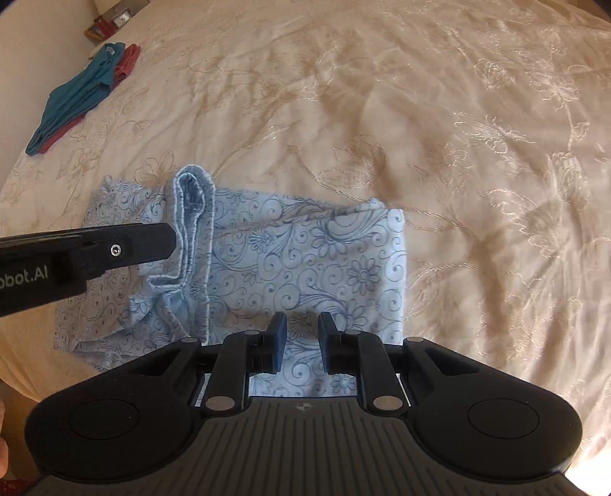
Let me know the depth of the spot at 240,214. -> approx. 21.4 cm
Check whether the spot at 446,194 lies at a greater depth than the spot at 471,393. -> yes
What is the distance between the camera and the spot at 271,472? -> approx. 3.9 cm
